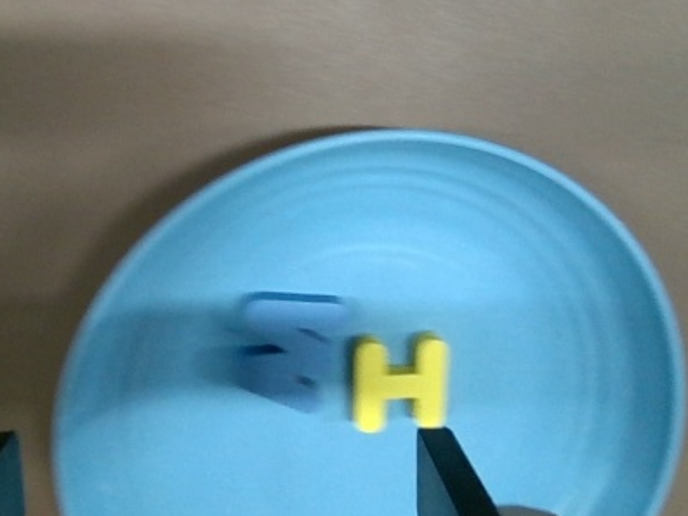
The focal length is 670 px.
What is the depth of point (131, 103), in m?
0.20
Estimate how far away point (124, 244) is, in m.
0.21
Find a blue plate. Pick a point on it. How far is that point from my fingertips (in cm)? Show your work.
Where the fingertips would meet: pixel (219, 438), depth ≈ 16.4 cm
Blue plate: pixel (574, 280), depth ≈ 21.8 cm
Ahead = object depth − fingertip depth = 21.8 − 16.4 = 5.4 cm
Right of the fingertips ≈ 11.2 cm
Down from the fingertips ≈ -3.1 cm
Distance = √(ahead² + right² + down²) = √(5.4² + 11.2² + (-3.1)²) = 12.8 cm
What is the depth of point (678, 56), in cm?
21.9
